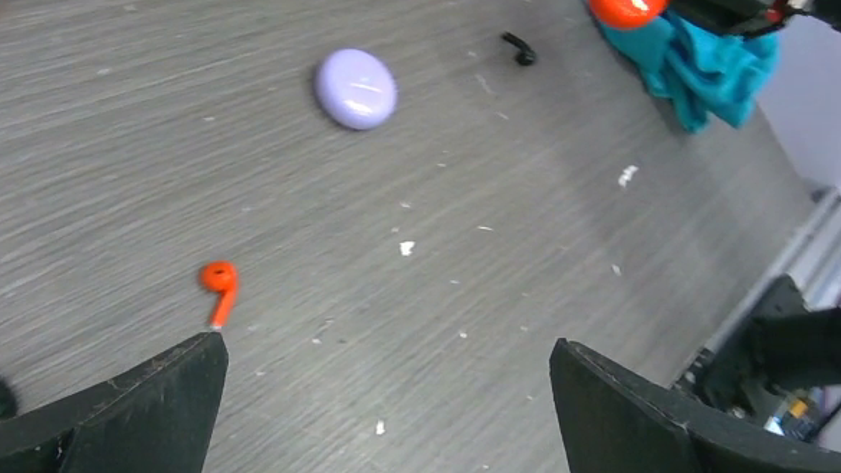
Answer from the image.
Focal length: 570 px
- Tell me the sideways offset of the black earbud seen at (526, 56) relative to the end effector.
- Right by 0.102 meters
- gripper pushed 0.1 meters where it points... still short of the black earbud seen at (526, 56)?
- Yes
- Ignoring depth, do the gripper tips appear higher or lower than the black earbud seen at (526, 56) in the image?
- Lower
